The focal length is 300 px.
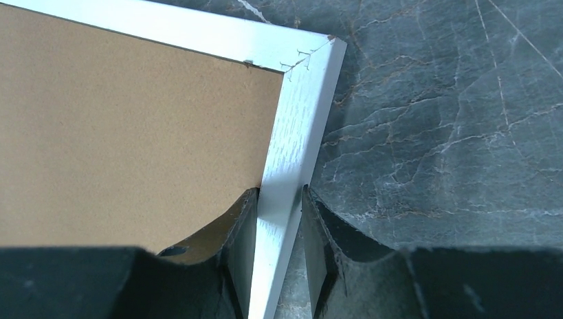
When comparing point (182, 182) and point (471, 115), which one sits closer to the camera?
point (471, 115)

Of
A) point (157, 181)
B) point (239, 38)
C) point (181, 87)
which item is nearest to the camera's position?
point (239, 38)

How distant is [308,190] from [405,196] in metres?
0.048

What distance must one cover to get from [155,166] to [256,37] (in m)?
0.102

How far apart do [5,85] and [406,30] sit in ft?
0.912

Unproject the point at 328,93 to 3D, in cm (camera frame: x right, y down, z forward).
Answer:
(2.2, -3.1, 14.1)

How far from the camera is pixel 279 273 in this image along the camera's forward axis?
17.3 cm

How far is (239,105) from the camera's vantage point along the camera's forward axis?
0.158m

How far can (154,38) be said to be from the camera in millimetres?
163

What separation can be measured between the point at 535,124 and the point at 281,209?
0.383ft

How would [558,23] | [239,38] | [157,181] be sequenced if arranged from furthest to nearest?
[157,181] > [239,38] > [558,23]

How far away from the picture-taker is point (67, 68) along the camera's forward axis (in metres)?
0.195

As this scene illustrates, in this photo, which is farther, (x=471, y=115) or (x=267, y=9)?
(x=267, y=9)

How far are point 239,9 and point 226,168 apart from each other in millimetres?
85

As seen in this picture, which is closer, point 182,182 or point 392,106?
point 392,106

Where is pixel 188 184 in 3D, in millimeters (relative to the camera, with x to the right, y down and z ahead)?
(-57, 15, 181)

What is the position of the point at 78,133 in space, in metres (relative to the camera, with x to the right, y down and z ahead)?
(-0.141, -0.018, 0.205)

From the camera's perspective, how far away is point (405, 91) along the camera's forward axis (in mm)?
134

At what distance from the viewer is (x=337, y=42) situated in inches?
5.24

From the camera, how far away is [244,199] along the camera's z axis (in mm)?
123

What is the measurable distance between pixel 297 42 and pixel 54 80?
0.175 metres

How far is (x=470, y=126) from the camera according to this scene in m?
0.127

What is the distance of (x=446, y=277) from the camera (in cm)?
3.2
